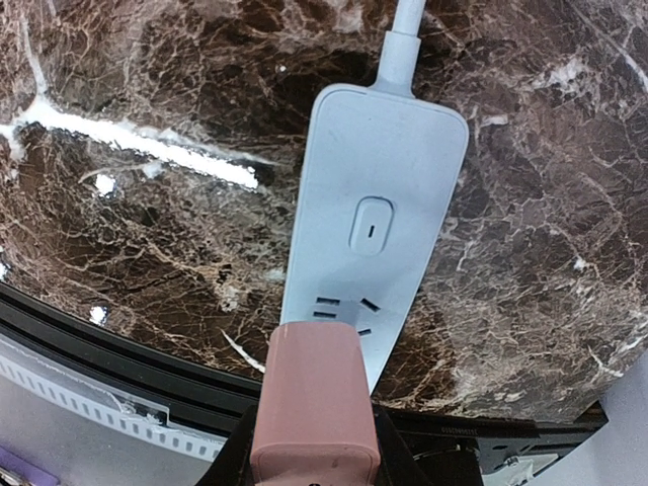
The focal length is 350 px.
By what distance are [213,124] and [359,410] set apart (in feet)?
0.324

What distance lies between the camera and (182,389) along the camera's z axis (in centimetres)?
18.8

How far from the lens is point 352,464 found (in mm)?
62

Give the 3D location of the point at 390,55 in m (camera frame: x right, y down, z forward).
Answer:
(0.021, -0.052, 0.085)

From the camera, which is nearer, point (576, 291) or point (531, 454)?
point (576, 291)

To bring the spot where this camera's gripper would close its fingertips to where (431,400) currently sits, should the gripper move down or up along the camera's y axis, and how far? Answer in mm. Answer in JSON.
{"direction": "down", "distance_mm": 45}

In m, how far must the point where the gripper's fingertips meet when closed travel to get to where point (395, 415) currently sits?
0.132

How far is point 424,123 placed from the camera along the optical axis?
8.5 centimetres

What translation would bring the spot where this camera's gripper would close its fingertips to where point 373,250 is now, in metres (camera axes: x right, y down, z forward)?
(0.017, -0.050, 0.010)

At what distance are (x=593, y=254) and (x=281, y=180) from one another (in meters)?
0.157

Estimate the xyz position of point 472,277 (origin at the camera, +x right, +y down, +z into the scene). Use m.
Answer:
(0.070, 0.015, 0.143)

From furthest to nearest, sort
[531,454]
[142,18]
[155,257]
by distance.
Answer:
[531,454] > [155,257] > [142,18]

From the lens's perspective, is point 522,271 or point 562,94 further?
point 522,271

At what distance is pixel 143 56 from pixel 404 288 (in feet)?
0.393

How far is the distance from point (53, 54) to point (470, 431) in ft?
1.054

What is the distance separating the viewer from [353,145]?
8.8 cm

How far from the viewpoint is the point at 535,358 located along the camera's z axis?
0.175 m

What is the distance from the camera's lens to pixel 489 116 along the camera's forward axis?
0.108 metres

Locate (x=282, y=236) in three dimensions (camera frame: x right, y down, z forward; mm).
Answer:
(-12, -3, 134)

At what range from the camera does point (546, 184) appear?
0.120 m

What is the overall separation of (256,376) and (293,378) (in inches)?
4.42

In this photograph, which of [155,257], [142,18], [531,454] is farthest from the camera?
[531,454]

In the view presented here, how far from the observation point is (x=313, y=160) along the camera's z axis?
0.298 ft

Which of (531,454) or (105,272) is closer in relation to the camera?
(105,272)

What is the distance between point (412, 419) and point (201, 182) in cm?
19.3

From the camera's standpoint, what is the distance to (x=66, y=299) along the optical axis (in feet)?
0.509

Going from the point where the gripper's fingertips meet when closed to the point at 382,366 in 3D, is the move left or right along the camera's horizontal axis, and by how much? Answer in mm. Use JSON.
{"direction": "right", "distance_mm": 27}
